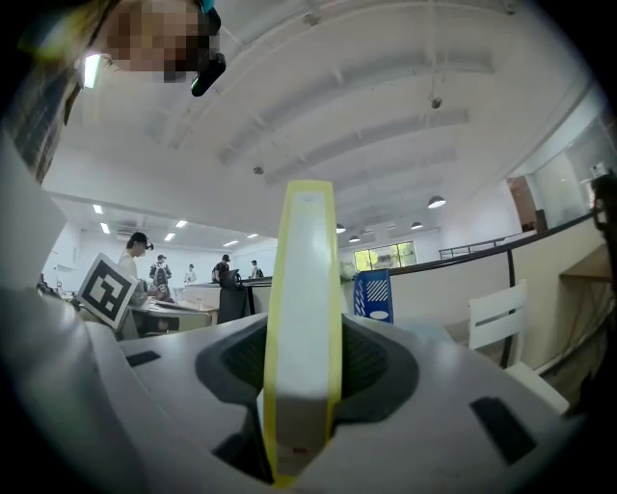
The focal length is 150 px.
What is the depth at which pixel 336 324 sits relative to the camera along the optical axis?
7.9cm

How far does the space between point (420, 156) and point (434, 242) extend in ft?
13.525

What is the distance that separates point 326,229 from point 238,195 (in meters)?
3.925

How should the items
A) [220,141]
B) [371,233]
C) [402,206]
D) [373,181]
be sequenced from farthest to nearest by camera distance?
[371,233] > [402,206] > [373,181] > [220,141]

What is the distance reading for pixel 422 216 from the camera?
5.537 metres

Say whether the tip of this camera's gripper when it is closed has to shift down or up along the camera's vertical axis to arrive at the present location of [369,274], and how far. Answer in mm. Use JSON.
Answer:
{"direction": "down", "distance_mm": 42}

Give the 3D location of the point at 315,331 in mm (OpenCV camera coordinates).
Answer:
(3, 52, 78)

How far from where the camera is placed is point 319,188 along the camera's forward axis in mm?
119

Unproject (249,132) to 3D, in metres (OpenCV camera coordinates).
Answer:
(-1.142, -2.084, 2.236)

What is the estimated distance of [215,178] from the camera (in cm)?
275.8

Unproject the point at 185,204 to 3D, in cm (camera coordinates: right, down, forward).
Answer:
(-238.9, -75.5, 224.8)

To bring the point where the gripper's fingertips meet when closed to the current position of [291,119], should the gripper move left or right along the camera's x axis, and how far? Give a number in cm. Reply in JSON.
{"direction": "left", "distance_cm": 31.5}

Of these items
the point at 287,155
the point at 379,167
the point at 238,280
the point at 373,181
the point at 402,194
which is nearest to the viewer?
the point at 238,280

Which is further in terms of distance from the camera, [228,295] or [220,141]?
[220,141]

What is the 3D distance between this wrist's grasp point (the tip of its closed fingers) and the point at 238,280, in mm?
1183

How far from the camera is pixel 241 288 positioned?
41.69 inches

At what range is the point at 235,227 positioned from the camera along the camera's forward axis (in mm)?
3372

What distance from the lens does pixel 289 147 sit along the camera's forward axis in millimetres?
2891

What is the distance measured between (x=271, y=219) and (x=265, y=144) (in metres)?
2.277

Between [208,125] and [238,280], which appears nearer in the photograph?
[238,280]

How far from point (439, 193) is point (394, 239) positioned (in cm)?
269.2

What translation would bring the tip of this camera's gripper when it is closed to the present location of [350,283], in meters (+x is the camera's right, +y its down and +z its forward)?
(0.229, 0.165, 0.660)

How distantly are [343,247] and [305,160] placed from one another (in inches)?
185.15

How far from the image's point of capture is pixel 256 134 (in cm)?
231.0

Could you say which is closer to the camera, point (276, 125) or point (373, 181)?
point (276, 125)

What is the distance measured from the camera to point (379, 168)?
12.277ft

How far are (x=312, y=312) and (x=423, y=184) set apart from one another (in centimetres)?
611.3
